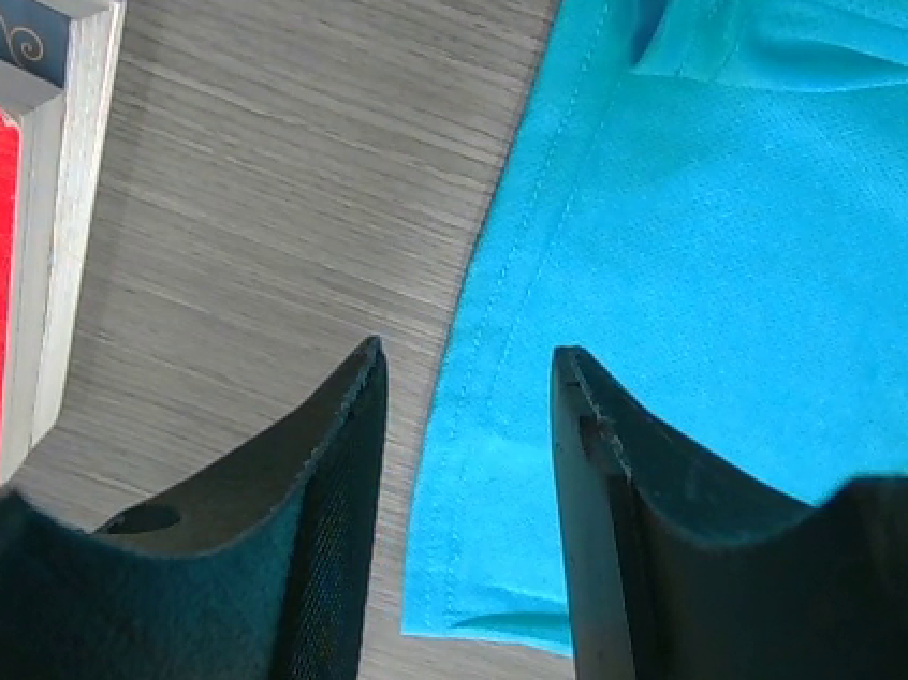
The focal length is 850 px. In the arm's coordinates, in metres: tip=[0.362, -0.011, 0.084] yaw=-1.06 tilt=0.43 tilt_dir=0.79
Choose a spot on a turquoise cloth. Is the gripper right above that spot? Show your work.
Turquoise cloth: at (842, 181)
Spot straight below the gripper: (512, 203)
Gap right in the picture ≈ 0.078 m
Gap up in the picture ≈ 0.012 m
Picture right, in the arm's axes = (cos(yaw), sin(yaw)) = (cos(-1.06), sin(-1.06)) = (0.489, -0.872)
Picture up, in the arm's axes = (-sin(yaw), cos(yaw)) = (0.872, 0.489)
Move = gap right × picture right + gap up × picture up = 0.078 × (0.489, -0.872) + 0.012 × (0.872, 0.489) = (0.049, -0.062) m
Goal = tip + move = (0.362, -0.011) + (0.049, -0.062) = (0.411, -0.073) m
Length of the move = √(0.049² + (-0.062)²) = 0.079 m
Lined up (within 0.02 m)? 0.079 ≥ 0.02, so no
